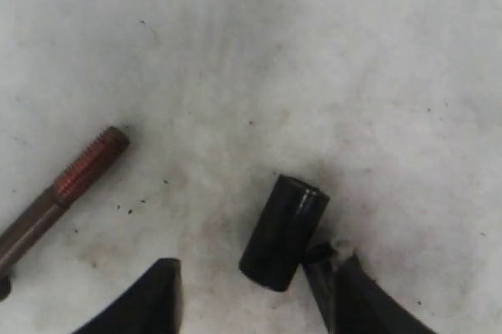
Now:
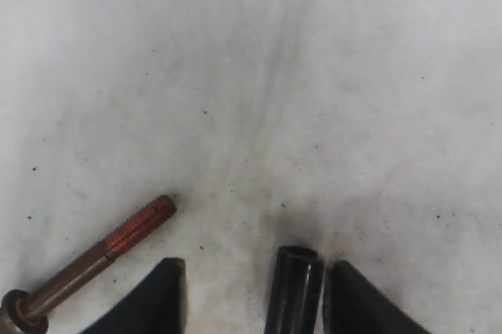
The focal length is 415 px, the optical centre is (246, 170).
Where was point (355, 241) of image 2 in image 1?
[337, 151]
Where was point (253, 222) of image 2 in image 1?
[220, 146]
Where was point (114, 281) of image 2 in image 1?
[76, 231]
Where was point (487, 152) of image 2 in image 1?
[479, 27]
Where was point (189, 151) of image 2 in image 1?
[135, 73]
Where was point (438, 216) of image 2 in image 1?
[429, 110]
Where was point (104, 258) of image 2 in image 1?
[56, 206]
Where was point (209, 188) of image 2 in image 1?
[164, 113]
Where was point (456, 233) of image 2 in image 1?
[452, 126]
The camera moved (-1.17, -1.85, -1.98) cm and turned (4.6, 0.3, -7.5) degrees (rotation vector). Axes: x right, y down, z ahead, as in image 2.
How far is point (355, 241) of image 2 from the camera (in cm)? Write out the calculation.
Same point in image 1: (337, 151)
Lens distortion: small
With the camera's turn undone = (337, 151) rotated by (-4.6, -0.3, 7.5) degrees = (334, 196)
Shift in y = 196 - 241 = -45 px
Pixels from centre = 196 - 170 = 26 px
Depth = (focal length * move down - pixels from centre * move ahead) / shift = (415 * (-1.85) - 26 * (-1.98)) / (-45) = (-767.75 - (-51.48)) / (-45) = -716.27 / (-45) = 15.9 cm
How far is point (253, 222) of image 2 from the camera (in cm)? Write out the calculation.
Same point in image 1: (220, 146)
Lens distortion: small
With the camera's turn undone = (220, 146) rotated by (-4.6, -0.3, 7.5) degrees = (219, 176)
Shift in y = 176 - 222 = -46 px
Pixels from centre = 176 - 170 = 6 px
Depth = (focal length * move down - pixels from centre * move ahead) / shift = (415 * (-1.85) - 6 * (-1.98)) / (-46) = (-767.75 - (-11.88)) / (-46) = -755.87 / (-46) = 16.4 cm
